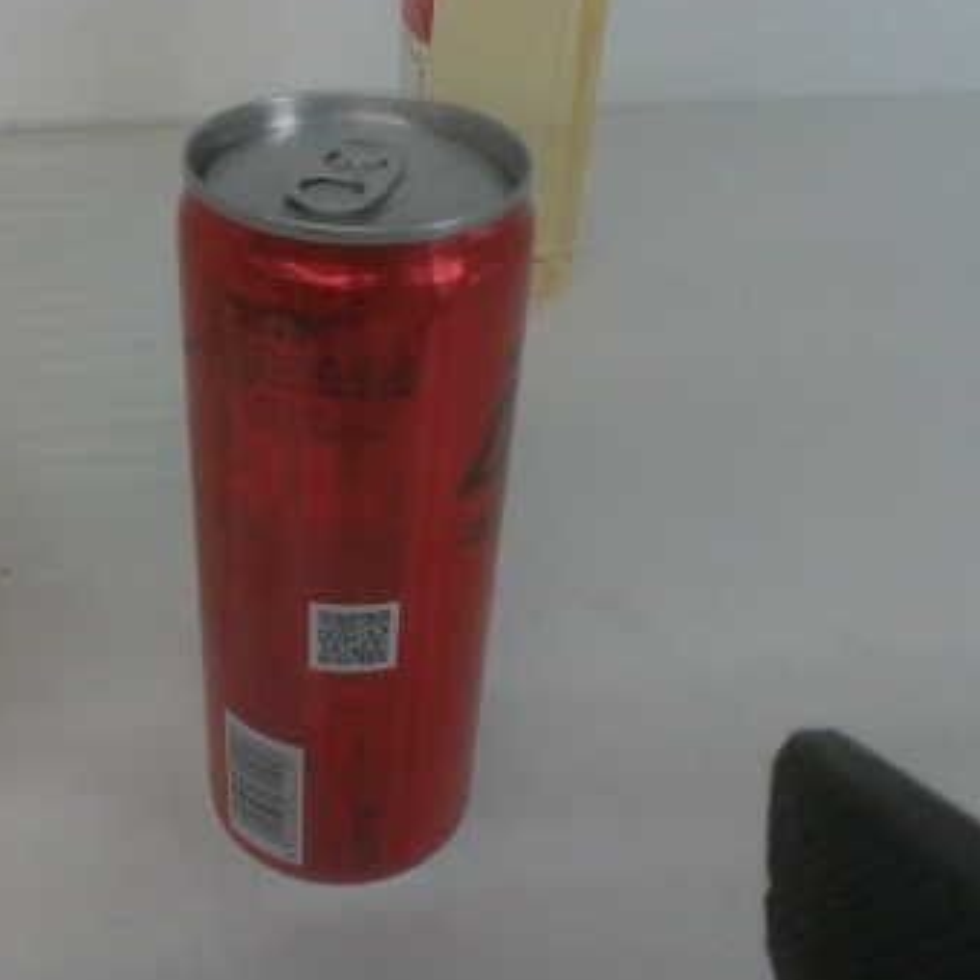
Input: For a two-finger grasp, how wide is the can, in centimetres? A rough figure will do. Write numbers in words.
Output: Five centimetres.
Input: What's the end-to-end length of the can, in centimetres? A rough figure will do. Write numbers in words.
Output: Fifteen centimetres.
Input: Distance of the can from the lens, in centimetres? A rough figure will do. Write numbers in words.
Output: Twenty centimetres.
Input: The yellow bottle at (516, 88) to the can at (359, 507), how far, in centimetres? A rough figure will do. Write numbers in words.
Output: Twenty-six centimetres.
